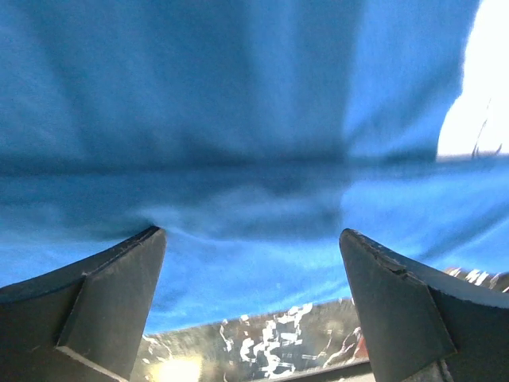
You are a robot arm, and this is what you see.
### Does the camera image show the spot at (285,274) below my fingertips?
Yes.

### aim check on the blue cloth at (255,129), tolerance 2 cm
no

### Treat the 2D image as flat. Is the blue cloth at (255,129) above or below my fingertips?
The blue cloth at (255,129) appears above the fingertips in the 2D image.

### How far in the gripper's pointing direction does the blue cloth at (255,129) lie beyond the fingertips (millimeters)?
Roughly 17 mm ahead of the tips.

